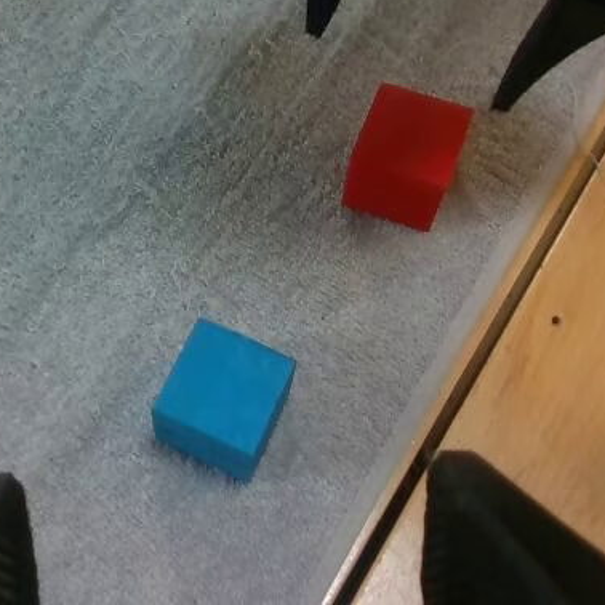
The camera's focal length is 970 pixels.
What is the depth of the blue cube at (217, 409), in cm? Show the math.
Real span ~ 5.1 cm
Edges: (194, 457), (252, 340)
Span in the image = sqrt((252 - 194)**2 + (457 - 340)**2) = 131 px
Depth = focal length * real span / span in the image = 970 * 5.1 / 131 = 37.8 cm
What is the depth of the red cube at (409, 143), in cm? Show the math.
Real span ~ 5.3 cm
Edges: (386, 217), (425, 95)
Span in the image = sqrt((425 - 386)**2 + (217 - 95)**2) = 128 px
Depth = focal length * real span / span in the image = 970 * 5.3 / 128 = 40.2 cm
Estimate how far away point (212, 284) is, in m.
0.409
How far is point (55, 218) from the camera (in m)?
0.427
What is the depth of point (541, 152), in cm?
43.2
